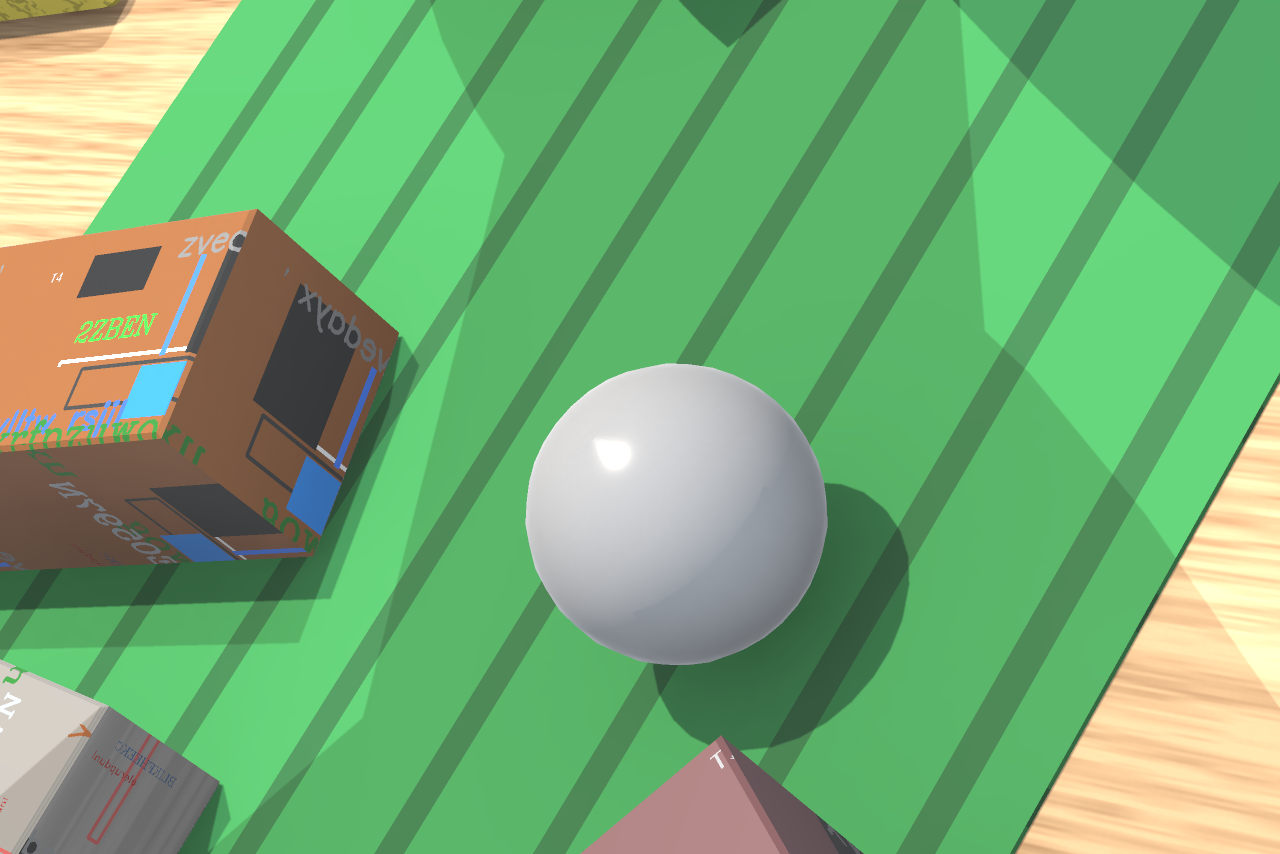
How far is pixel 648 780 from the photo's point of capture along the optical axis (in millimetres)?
442

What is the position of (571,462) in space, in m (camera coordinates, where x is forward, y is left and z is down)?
(0.423, 0.009, 0.005)

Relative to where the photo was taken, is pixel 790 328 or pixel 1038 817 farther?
pixel 790 328

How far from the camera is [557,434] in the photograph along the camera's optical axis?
430mm

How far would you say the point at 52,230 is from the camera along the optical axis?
623 millimetres

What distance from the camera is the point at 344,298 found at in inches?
20.60

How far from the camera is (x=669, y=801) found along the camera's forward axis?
382 millimetres

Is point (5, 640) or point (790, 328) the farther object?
point (5, 640)

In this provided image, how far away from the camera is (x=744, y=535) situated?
0.417 m

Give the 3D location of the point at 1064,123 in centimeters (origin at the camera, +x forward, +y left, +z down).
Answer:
(46.5, -6.4, -4.6)

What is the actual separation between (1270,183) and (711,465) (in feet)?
0.297

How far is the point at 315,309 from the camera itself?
51.8 centimetres

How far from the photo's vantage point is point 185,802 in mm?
493

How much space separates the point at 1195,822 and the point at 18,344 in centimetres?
23.6

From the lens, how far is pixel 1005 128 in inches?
18.59

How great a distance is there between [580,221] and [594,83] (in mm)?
32

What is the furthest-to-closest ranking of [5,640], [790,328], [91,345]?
[5,640] > [91,345] > [790,328]

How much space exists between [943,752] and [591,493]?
5.9 centimetres

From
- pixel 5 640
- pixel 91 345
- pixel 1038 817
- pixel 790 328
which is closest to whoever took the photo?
pixel 1038 817

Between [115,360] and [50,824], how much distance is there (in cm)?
7.9

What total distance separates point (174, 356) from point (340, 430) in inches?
1.40

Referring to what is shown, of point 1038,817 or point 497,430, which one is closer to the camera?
point 1038,817

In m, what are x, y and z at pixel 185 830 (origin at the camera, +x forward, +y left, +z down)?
(0.494, 0.073, 0.065)
